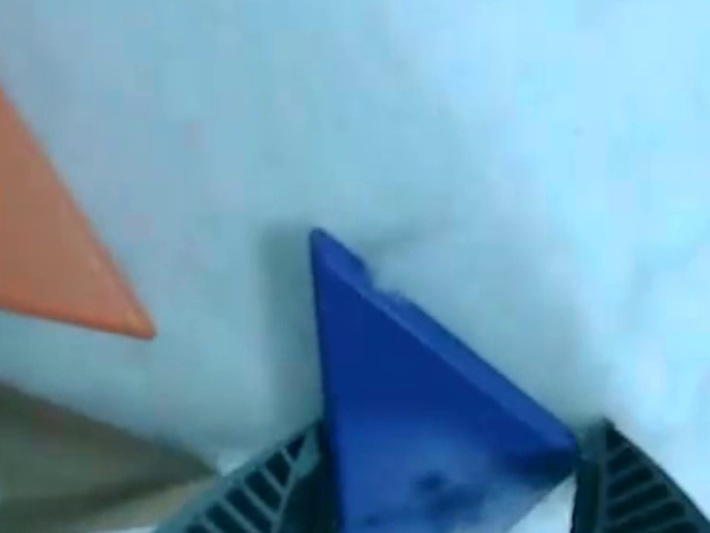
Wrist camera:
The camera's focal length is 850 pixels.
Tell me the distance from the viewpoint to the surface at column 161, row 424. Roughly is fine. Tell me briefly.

Looks like 4 inches.

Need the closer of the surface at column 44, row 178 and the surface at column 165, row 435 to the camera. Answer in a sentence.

That would be the surface at column 44, row 178.

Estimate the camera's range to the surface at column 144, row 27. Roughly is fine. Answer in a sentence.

The camera is 4 inches from the surface at column 144, row 27.

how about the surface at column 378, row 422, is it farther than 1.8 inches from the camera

Yep.

